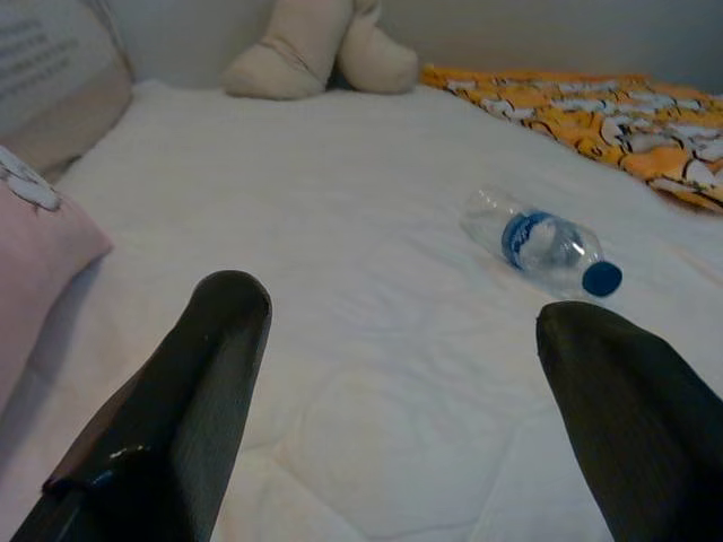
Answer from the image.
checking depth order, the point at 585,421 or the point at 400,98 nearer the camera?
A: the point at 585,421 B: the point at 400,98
A
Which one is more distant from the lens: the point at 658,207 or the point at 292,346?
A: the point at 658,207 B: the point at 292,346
A
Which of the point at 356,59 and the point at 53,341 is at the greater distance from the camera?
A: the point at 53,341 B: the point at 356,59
B
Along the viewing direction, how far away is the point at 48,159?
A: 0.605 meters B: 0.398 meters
A
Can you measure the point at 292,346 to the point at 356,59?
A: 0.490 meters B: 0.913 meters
B
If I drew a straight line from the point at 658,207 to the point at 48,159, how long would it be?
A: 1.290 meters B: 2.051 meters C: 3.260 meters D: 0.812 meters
D
